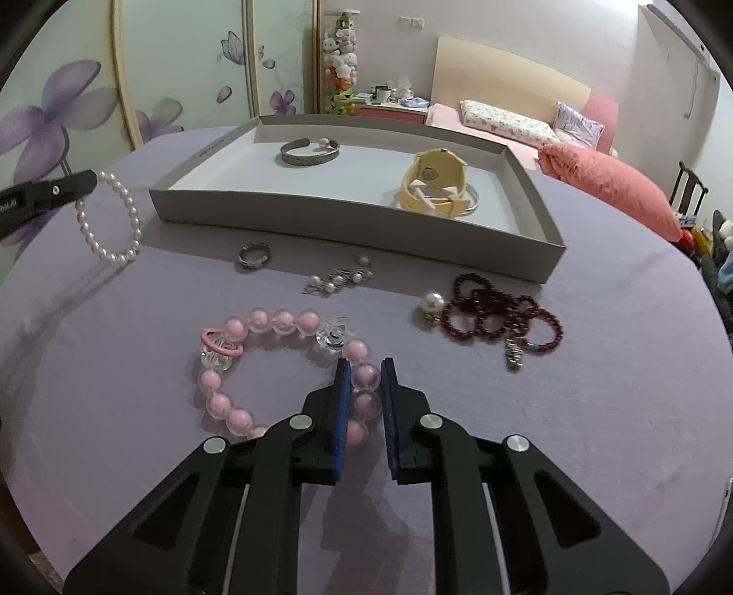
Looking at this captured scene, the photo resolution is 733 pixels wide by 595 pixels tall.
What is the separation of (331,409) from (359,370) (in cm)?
4.3

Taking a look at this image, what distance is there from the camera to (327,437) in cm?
7.1

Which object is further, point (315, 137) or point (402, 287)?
point (315, 137)

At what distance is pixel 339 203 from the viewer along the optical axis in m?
0.160

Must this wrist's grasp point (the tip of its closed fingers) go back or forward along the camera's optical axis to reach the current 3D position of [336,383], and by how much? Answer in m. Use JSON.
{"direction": "back", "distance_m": 0.032}

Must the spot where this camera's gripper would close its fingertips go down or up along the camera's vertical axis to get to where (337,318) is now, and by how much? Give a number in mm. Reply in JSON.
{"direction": "up", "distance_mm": 25}

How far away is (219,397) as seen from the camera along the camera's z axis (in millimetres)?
109

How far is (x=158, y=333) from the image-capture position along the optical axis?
13.4 cm

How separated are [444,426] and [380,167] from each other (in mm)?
256

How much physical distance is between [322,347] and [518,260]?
13.0cm

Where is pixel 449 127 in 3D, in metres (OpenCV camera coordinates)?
(0.464, -0.945, 1.321)

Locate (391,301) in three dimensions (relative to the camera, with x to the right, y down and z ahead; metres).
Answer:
(0.014, 0.002, 0.158)

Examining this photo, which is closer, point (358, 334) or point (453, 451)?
point (453, 451)

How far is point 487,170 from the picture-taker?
11.21 inches

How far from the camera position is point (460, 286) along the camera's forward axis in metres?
0.166

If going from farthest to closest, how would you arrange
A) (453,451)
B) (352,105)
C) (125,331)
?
1. (352,105)
2. (125,331)
3. (453,451)

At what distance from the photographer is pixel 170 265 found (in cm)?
16.9

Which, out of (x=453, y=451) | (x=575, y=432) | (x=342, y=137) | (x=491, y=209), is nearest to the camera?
(x=453, y=451)

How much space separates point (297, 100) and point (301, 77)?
0.190 metres

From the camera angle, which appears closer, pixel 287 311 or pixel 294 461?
pixel 294 461

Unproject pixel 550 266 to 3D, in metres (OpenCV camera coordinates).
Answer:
(0.122, -0.020, 0.158)

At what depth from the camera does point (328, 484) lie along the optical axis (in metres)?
0.062

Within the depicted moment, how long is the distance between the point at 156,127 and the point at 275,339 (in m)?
1.110

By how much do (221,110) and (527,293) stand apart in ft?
4.703

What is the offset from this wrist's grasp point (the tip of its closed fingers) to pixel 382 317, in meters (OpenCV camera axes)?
(0.008, -0.026, 0.022)

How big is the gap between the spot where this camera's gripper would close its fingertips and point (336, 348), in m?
0.021

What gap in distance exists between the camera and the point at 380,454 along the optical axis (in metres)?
0.105
